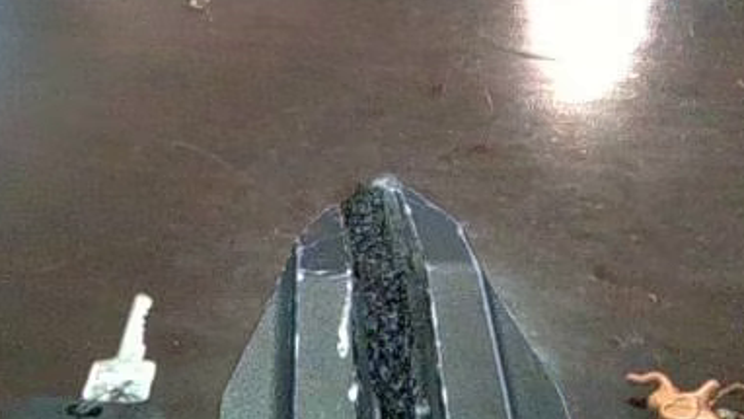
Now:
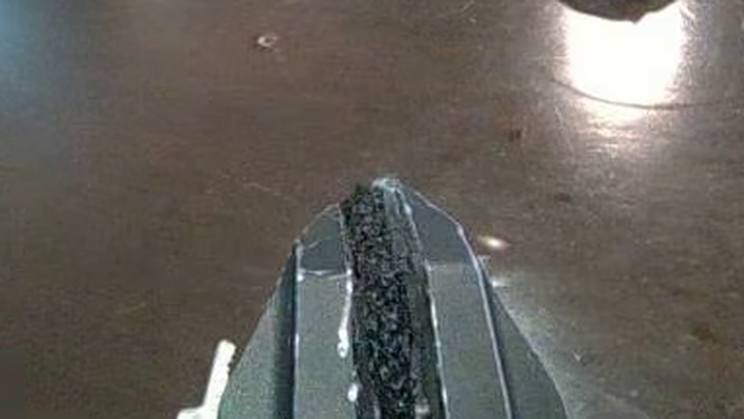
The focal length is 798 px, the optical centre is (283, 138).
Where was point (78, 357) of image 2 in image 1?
out of view
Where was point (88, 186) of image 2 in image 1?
[15, 148]
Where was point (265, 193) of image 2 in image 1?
[190, 151]
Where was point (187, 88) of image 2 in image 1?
[119, 51]
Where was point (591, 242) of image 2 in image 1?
[503, 190]
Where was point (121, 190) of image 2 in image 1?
[48, 151]
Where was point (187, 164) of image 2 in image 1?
[115, 125]
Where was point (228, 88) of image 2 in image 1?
[159, 50]
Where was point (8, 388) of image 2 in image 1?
out of view
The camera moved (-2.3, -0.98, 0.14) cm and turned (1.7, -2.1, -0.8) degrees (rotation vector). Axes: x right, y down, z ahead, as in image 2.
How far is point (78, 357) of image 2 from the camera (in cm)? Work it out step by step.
Match in image 1: out of view, so can't triangulate
Depth ≈ 34.0 cm
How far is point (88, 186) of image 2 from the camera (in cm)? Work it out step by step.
Match in image 1: (15, 148)
Lens distortion: small
Without the rotation = (15, 148) rotated by (-1.7, 2.1, 0.8) degrees = (47, 168)
Parallax in x = 47 − 88 = -41 px
Pixels from centre = 47 − 283 = -236 px
Depth = (focal length × move right − pixels from centre × move ahead) / parallax = (798 × (-2.3) − (-236) × 0.14) / (-41) = (-1835.4 − (-33.04)) / (-41) = -1802.36 / (-41) = 44.0 cm
